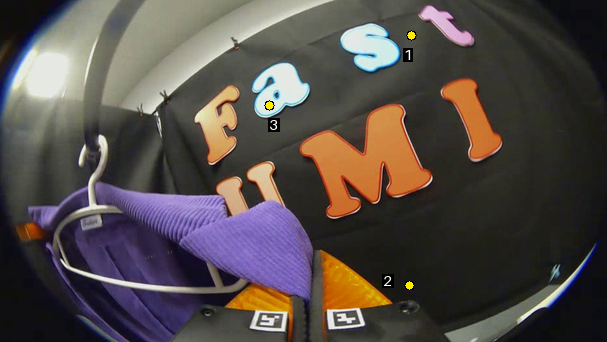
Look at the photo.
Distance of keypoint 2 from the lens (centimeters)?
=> 59.0 centimetres
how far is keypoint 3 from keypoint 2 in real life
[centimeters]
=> 99.8 centimetres
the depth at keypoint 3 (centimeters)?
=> 81.5 centimetres
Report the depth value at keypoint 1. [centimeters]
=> 56.8 centimetres
